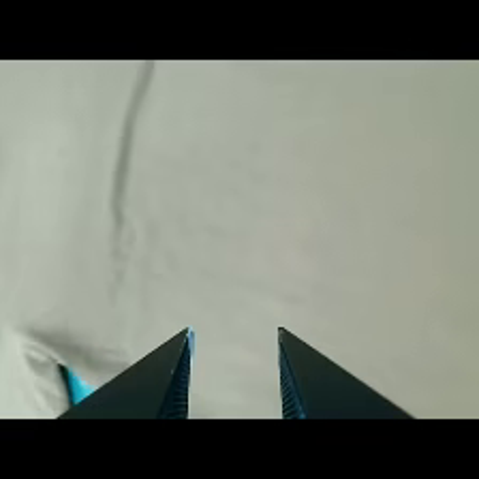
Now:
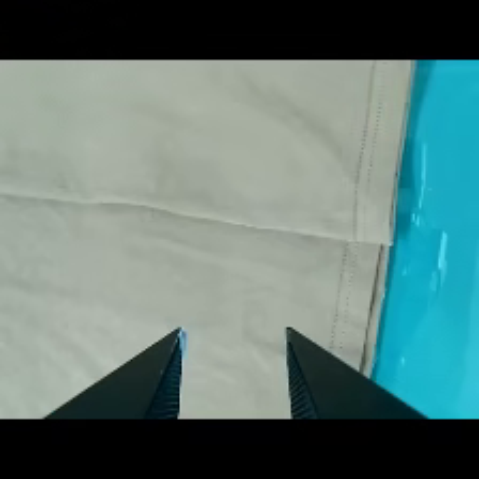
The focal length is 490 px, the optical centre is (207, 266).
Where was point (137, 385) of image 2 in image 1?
on the gripper
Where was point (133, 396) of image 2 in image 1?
on the gripper
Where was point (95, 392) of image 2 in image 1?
on the gripper
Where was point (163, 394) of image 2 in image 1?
on the gripper
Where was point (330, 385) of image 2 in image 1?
on the gripper
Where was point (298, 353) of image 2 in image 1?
on the gripper
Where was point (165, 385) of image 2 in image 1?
on the gripper
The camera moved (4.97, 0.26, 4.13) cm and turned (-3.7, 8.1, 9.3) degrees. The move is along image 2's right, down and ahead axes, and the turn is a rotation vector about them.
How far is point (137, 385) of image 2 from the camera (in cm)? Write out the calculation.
In image 1: it moves with the camera, so can't triangulate
Estimated depth ≈ 12.2 cm
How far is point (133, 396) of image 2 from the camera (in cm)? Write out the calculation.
In image 1: it moves with the camera, so can't triangulate
Estimated depth ≈ 11.6 cm
